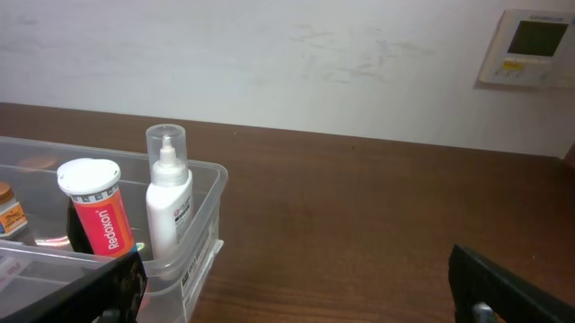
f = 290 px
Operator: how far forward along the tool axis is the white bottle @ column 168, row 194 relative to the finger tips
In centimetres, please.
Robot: 13.3 centimetres
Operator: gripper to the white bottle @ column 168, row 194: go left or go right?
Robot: left
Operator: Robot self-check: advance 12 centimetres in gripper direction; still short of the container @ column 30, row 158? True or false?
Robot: true
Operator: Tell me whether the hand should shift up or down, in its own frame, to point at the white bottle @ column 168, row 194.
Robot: down
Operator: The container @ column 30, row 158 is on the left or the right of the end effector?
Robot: left
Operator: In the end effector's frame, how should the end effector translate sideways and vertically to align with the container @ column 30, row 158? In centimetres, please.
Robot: left by 26.2 centimetres and down by 5.0 centimetres
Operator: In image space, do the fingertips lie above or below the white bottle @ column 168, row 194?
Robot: below
